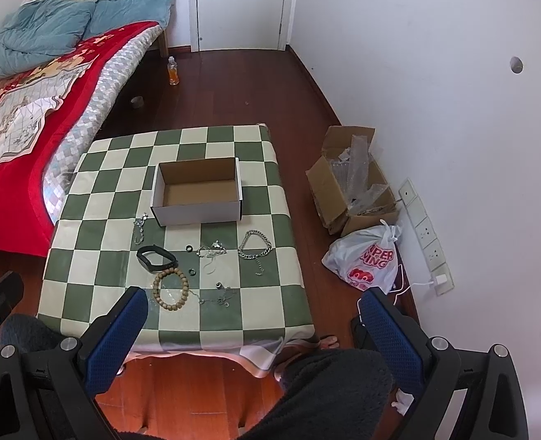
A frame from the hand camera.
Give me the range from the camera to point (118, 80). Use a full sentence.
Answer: In this image, the depth of point (118, 80) is roughly 0.895 metres.
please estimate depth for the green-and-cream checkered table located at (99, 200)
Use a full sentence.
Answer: The distance between the lens and the green-and-cream checkered table located at (99, 200) is 0.527 metres.
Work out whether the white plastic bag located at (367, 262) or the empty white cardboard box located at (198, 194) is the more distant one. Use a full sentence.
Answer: Of the white plastic bag located at (367, 262) and the empty white cardboard box located at (198, 194), the more remote from the camera is the white plastic bag.
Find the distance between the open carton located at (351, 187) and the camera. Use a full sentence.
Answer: Relative to the camera, the open carton located at (351, 187) sits at a depth of 1.091 metres.
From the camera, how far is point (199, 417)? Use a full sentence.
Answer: The depth of point (199, 417) is 0.633 metres.
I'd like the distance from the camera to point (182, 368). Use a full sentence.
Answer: Point (182, 368) lies at roughly 0.719 metres from the camera.
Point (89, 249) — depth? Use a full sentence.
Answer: The distance between the lens and point (89, 249) is 0.458 metres.
